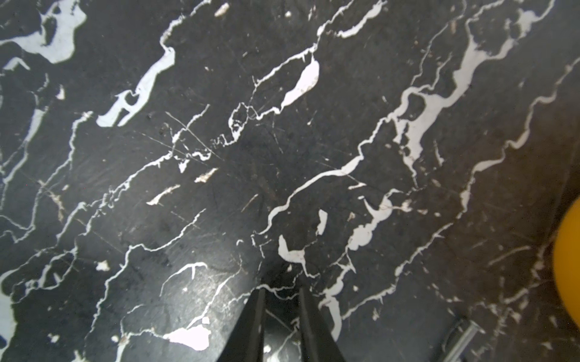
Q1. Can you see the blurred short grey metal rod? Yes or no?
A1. yes

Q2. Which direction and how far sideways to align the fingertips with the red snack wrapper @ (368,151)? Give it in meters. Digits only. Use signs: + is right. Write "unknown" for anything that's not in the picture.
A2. unknown

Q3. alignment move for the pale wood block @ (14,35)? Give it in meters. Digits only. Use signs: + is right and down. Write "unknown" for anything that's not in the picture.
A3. unknown

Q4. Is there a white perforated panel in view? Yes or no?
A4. no

